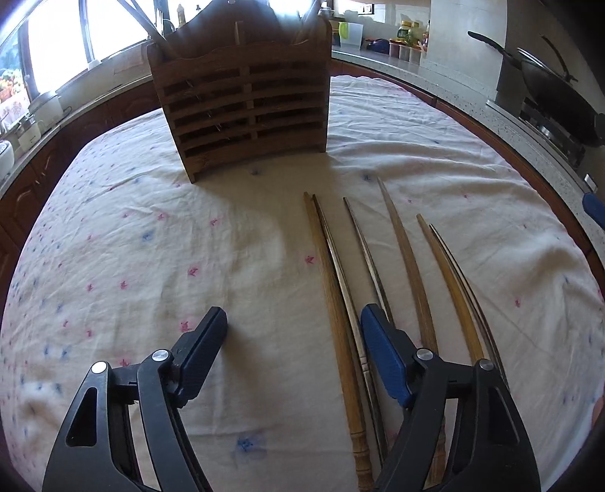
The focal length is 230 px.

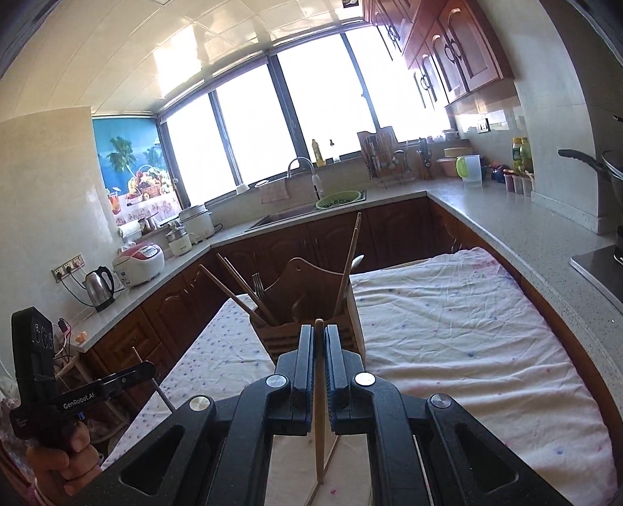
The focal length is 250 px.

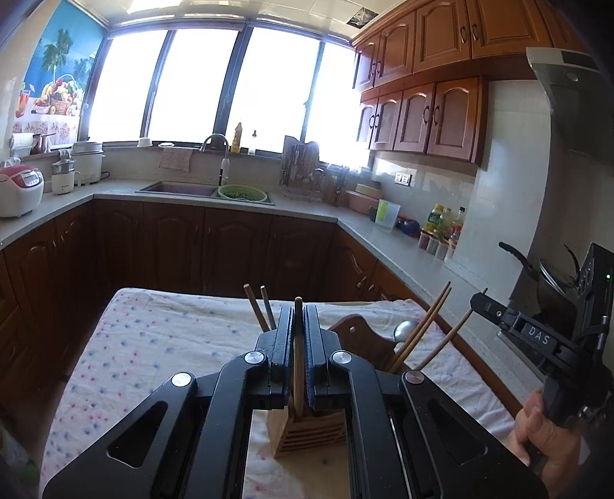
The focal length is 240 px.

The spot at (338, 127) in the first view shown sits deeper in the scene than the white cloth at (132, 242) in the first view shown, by 0.102 m.
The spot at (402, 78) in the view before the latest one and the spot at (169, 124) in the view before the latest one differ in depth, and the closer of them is the spot at (402, 78) in the view before the latest one.
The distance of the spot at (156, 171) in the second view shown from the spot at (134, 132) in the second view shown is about 0.485 m.
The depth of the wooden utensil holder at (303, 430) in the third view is 0.176 m.
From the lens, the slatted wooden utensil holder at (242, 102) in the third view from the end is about 0.160 m away.
